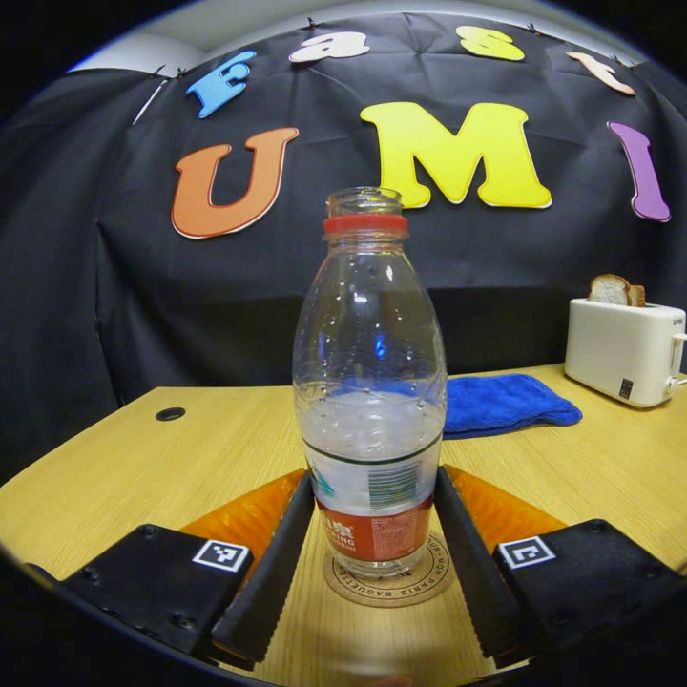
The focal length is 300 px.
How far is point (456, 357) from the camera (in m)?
0.493
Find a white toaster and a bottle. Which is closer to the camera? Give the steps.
White toaster: at (623, 337), depth ≈ 30.9 cm
Bottle: at (368, 368), depth ≈ 9.7 cm
Comparison: 9.7 < 30.9
Closer to the camera: bottle
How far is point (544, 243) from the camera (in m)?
0.426
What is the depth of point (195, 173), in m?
0.463
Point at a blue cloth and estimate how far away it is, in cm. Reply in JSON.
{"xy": [500, 404], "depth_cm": 34.5}
